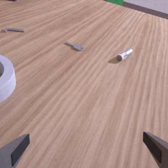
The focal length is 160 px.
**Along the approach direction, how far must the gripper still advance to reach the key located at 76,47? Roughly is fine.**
22 centimetres.

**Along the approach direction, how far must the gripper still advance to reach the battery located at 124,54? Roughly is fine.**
21 centimetres.

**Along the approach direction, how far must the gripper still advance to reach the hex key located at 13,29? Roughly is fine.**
24 centimetres.

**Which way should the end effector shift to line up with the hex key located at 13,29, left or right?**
Left.

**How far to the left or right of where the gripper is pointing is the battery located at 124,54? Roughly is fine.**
Right: 8 centimetres.

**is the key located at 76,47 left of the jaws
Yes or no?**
Yes.

